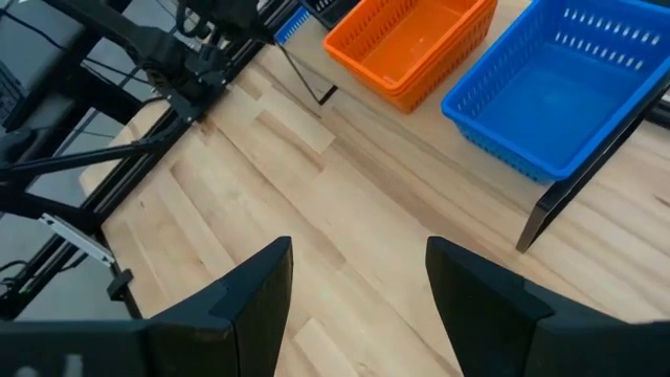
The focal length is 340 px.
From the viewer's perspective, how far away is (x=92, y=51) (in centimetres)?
87.9

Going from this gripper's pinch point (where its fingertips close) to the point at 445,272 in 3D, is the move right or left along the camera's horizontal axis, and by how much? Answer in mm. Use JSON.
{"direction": "right", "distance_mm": 20}

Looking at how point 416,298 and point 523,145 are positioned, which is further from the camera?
point 416,298

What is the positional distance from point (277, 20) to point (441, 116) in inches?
21.26

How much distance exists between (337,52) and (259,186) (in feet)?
1.06

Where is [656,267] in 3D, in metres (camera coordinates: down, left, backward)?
(0.084, -0.357, -0.370)

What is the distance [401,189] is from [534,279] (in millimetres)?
206

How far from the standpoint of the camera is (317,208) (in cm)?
55.1

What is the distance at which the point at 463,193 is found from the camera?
474 millimetres

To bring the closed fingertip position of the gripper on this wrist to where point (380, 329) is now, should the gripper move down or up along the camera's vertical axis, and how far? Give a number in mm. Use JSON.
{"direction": "down", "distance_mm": 166}

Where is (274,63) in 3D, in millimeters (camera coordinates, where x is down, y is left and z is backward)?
(-271, 124, -716)

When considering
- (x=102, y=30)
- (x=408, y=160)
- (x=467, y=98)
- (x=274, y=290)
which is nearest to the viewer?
(x=274, y=290)

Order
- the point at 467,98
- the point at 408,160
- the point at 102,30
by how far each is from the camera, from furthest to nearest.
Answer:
the point at 102,30, the point at 408,160, the point at 467,98

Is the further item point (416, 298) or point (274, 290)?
point (416, 298)

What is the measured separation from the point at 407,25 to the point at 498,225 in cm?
27.7

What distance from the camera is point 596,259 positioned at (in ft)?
1.28

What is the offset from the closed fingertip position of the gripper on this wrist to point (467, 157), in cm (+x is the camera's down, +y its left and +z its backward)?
(-5.2, -12.3, -22.7)

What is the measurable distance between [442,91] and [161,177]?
1.979 ft

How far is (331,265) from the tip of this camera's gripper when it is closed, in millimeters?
410

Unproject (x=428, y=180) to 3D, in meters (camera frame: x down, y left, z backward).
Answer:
(-0.015, -0.140, -0.498)

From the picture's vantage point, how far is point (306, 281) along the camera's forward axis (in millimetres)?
514

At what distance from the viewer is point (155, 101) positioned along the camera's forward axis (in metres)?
0.82

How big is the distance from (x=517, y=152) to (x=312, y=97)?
45.1cm

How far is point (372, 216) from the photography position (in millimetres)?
512

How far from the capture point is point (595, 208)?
0.41m

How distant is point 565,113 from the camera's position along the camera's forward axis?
308 mm

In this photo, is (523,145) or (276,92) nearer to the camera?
(523,145)
